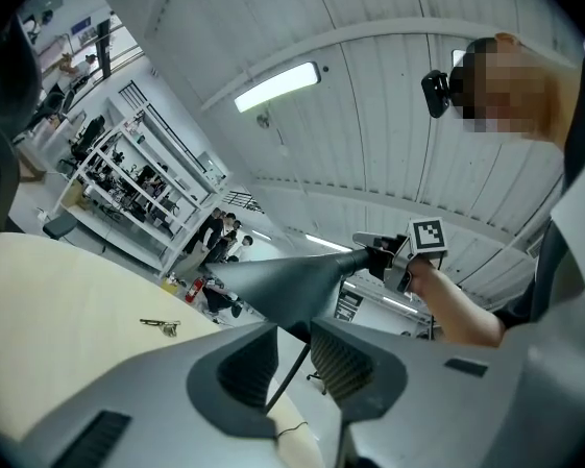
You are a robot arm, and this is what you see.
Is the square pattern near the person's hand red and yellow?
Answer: No, it's black and white.
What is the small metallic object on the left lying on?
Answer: The pale, light-coloured tabletop.
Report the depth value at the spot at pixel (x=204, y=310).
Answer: 2.43m
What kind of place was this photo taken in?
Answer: It looks like a large indoor workshop or lab with a white ribbed ceiling and long bright lights.
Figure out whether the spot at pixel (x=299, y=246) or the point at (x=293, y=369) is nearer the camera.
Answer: the point at (x=293, y=369)
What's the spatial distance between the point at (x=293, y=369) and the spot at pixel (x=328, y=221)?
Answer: 3.62m
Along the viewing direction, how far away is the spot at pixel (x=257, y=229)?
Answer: 6.06m
